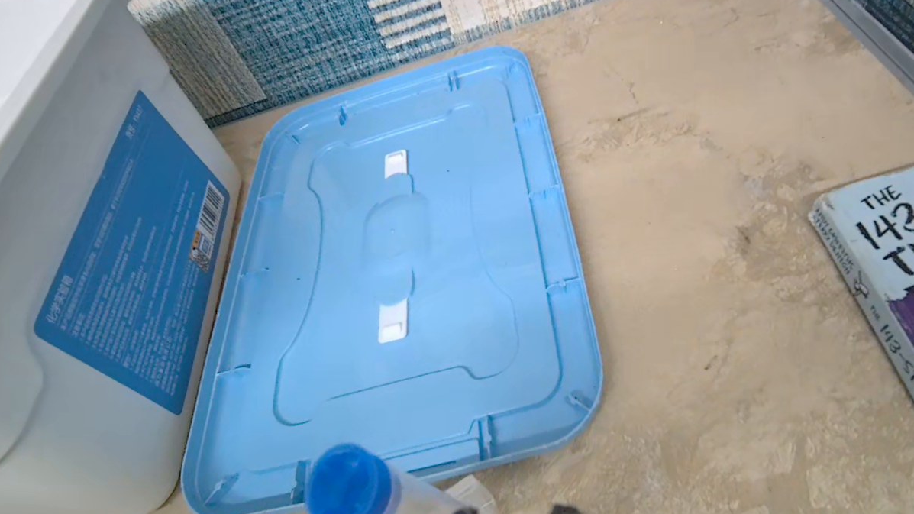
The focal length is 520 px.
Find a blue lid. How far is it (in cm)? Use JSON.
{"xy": [403, 333], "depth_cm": 32.2}
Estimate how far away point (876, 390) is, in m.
0.25
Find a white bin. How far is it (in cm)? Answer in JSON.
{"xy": [1, 340], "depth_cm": 21.9}
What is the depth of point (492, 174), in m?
0.38
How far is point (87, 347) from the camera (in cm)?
26.3
